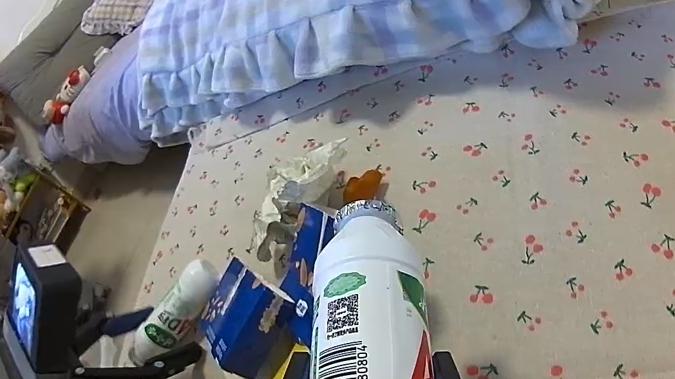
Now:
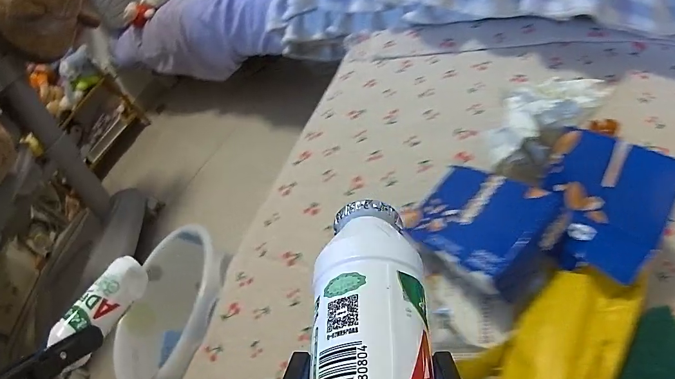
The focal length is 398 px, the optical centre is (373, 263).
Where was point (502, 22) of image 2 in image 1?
[296, 88]
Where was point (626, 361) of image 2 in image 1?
out of view
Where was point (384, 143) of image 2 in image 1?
[208, 236]
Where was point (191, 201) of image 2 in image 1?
[130, 283]
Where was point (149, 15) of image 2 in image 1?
[64, 110]
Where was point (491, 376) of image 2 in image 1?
out of view
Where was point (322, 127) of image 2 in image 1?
[170, 226]
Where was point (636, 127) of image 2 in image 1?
[407, 166]
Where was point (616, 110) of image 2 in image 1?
[388, 154]
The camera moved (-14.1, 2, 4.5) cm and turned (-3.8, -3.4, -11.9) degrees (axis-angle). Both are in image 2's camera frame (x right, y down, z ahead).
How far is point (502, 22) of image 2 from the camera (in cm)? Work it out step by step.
Same point in image 1: (296, 88)
Lens distortion: too large to triangulate
Depth by eye ≈ 33.3 cm
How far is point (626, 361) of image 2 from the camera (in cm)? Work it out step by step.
Same point in image 1: out of view, so can't triangulate
Depth by eye ≈ 15.6 cm
